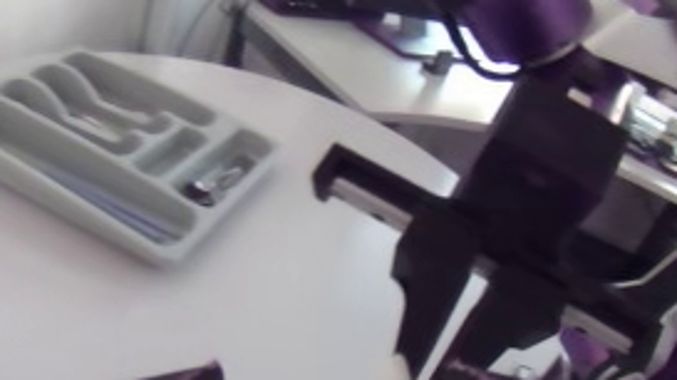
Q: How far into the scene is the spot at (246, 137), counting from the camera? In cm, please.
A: 73.6cm
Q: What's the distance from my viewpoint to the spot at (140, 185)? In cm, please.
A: 57.3cm
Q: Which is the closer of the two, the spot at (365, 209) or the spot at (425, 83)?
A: the spot at (365, 209)
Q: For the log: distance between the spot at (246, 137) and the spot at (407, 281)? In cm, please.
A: 55.9cm
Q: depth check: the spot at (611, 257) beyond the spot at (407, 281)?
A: yes
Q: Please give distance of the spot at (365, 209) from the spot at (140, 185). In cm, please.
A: 40.0cm
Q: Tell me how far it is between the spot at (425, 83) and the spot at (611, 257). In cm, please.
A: 147.8cm
